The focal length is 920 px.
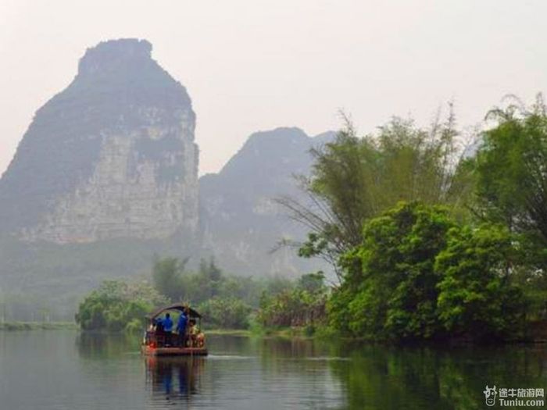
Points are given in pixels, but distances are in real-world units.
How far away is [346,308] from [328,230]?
20.7ft

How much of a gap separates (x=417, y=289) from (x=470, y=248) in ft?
8.67

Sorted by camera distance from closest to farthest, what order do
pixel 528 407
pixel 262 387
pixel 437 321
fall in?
pixel 528 407 → pixel 262 387 → pixel 437 321

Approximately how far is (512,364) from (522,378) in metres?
3.69

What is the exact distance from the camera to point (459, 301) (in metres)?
28.7

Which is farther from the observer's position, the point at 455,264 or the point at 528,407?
the point at 455,264

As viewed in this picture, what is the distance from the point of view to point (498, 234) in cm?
2961

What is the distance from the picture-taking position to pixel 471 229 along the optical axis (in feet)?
101

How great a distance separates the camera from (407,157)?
36.1 metres

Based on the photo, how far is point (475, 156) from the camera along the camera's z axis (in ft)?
117

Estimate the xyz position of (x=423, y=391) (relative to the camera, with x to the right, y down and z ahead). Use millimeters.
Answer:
(2408, 2990, 14781)

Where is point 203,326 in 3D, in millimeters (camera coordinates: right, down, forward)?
(-5033, 8716, 66438)

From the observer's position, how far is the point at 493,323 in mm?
29031

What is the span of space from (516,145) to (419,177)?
19.1ft

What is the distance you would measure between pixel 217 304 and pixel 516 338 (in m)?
38.2

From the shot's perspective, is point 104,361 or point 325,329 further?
point 325,329

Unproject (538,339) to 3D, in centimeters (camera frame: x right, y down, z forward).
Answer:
(876, 444, 3050)

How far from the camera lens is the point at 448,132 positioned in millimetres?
37531

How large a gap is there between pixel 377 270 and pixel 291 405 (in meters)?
18.9

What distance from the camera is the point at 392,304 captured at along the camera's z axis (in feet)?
102

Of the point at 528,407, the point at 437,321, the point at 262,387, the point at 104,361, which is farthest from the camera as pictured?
the point at 437,321

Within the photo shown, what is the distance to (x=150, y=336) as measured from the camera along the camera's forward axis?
2695cm
